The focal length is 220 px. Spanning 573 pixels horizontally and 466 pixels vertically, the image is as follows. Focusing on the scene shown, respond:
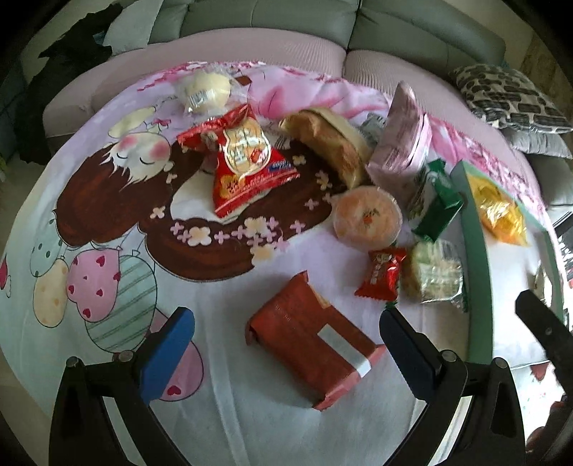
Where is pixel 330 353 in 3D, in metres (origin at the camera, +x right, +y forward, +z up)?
(0.023, 0.101, -0.054)

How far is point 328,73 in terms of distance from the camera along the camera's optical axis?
358mm

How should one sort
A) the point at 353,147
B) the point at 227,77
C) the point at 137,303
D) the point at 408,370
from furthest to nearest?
the point at 227,77
the point at 353,147
the point at 137,303
the point at 408,370

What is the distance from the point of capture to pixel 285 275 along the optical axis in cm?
14.1

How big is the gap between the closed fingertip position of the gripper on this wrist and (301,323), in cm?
2.5

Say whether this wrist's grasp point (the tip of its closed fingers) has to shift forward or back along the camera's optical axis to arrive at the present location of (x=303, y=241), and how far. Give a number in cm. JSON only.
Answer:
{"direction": "forward", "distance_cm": 2.2}

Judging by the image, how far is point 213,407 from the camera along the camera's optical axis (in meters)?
0.099

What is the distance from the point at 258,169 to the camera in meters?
0.151

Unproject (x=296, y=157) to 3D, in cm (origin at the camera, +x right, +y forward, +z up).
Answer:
(1.0, 18.6, 8.0)

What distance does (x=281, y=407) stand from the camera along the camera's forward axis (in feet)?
0.342

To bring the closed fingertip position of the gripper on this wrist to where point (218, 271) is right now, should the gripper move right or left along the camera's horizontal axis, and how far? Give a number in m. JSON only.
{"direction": "left", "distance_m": 0.043}

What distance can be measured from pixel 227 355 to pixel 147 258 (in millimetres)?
86

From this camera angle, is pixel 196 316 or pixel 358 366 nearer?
pixel 358 366

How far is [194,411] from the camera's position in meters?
0.096

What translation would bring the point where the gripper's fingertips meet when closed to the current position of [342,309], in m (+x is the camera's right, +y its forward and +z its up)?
(0.037, 0.003, -0.005)

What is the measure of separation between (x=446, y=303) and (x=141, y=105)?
41.2cm

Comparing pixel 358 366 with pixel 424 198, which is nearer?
pixel 358 366

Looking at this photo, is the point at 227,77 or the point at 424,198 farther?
the point at 227,77

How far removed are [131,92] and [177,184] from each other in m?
0.276

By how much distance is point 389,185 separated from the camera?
14.9cm

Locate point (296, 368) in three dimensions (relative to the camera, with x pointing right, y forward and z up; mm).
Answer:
(6, 97, -60)

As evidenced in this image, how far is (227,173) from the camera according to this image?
0.469 ft

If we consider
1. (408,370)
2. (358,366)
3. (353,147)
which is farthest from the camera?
(353,147)

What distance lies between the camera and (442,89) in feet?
1.245

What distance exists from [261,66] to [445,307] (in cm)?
42.1

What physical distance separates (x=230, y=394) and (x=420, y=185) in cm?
19.7

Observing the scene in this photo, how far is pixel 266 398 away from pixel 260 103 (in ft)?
0.922
